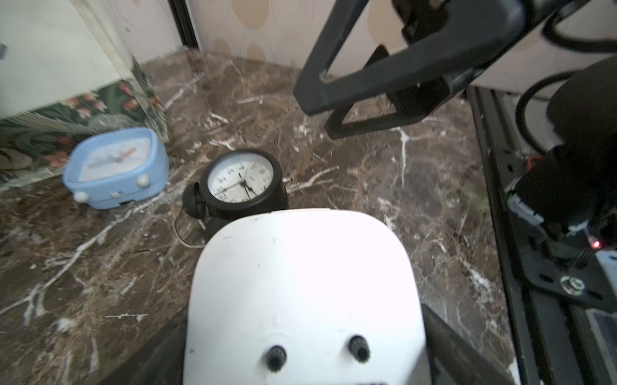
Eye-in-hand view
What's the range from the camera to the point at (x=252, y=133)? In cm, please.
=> Roughly 34.0 cm from the viewpoint.
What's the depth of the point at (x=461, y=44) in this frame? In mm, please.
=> Estimated at 74 mm.
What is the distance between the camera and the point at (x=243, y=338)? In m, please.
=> Looks like 0.068 m.
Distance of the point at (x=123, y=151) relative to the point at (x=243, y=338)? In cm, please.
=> Close to 29.5 cm.
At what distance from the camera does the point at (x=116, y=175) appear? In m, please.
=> I'd say 0.227 m.
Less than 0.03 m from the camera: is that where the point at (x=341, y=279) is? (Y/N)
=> N.
